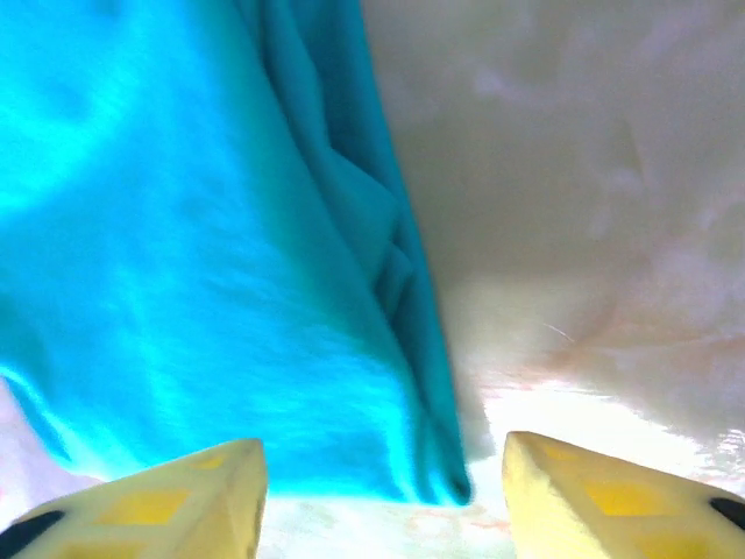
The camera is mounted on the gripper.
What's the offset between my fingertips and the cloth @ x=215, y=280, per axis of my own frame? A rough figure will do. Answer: 4 centimetres to the left, 3 centimetres up, 3 centimetres forward
